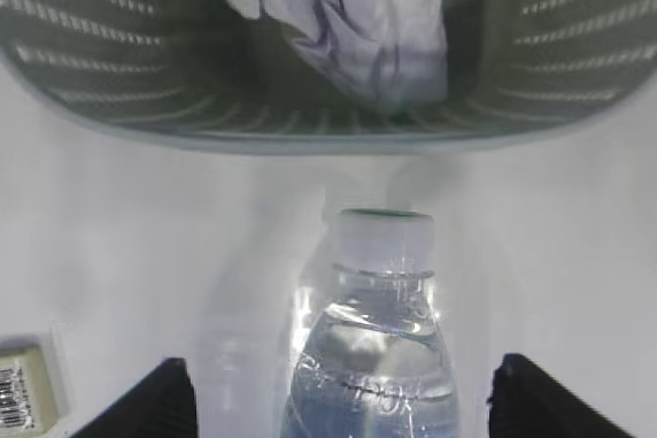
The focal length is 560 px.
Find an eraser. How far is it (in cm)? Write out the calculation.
Position in the image: (16, 392)
Opposite edges: (3, 351), (26, 436)
Apparent size = √((26 - 3)² + (436 - 351)²) = 88 px
True size ≈ 3.3 cm
Depth = focal length · true size / apparent size = 560 · 3.3 / 88 = 21.0 cm
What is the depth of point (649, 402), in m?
0.225
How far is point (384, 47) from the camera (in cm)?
15.9
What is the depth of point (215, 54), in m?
0.198
